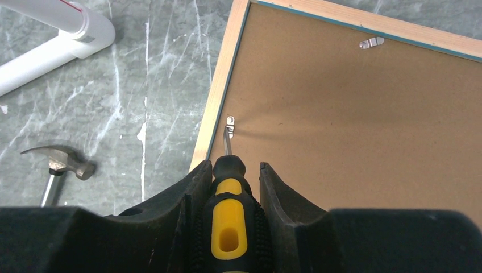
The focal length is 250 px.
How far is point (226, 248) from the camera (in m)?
0.087
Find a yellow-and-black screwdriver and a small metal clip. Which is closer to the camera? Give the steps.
Yellow-and-black screwdriver: at (231, 243), depth ≈ 8.9 cm
Small metal clip: at (375, 41), depth ≈ 24.0 cm
Compare the depths: 8.9 < 24.0
Answer: yellow-and-black screwdriver
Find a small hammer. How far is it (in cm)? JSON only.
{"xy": [64, 161], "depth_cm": 27.9}
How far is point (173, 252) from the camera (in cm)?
7.4
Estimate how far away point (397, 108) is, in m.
0.245
